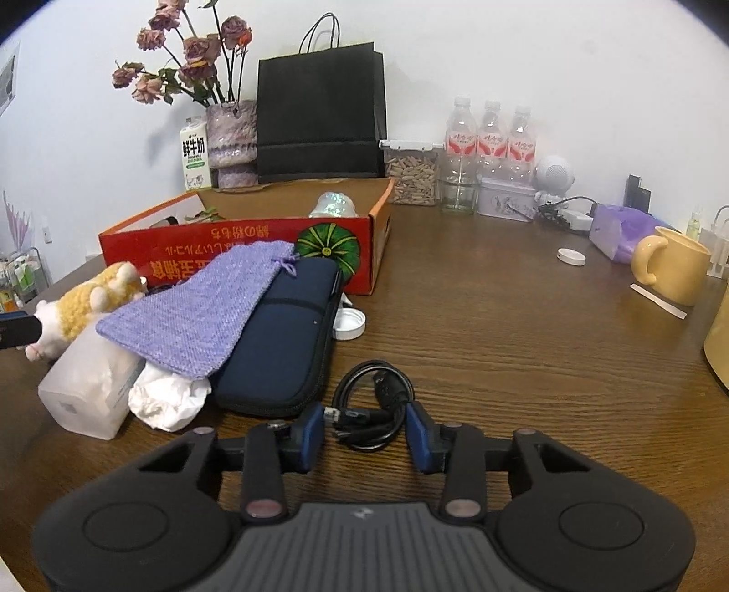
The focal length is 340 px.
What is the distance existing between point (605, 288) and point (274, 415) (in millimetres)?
373

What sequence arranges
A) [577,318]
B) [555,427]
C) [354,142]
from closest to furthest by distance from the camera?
[555,427] < [577,318] < [354,142]

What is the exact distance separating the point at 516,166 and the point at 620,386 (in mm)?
543

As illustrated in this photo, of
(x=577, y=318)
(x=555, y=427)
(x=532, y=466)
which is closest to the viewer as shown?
(x=532, y=466)

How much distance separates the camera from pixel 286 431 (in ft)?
0.33

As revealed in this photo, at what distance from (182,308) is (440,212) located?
0.49 m

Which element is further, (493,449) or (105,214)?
(105,214)

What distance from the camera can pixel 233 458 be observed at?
3.48 inches

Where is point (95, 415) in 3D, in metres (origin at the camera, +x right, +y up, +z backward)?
(-0.158, -0.051, -0.146)

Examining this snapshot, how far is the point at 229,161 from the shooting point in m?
0.63

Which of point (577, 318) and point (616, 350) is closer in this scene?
point (616, 350)

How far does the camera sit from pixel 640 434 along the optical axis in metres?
0.15

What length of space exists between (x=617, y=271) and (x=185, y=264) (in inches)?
21.04

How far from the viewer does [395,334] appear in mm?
251

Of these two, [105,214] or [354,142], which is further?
[105,214]

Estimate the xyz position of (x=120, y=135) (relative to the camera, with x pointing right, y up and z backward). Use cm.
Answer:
(-80.0, 63.1, -74.8)

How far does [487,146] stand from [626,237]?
12.94 inches

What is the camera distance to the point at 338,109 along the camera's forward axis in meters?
0.54

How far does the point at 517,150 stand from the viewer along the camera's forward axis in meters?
0.56

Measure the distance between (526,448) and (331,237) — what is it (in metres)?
0.23

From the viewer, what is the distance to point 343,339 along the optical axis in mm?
244

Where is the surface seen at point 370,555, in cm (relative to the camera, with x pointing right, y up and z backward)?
(0.1, -3.5, -4.4)

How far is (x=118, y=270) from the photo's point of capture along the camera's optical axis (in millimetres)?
247
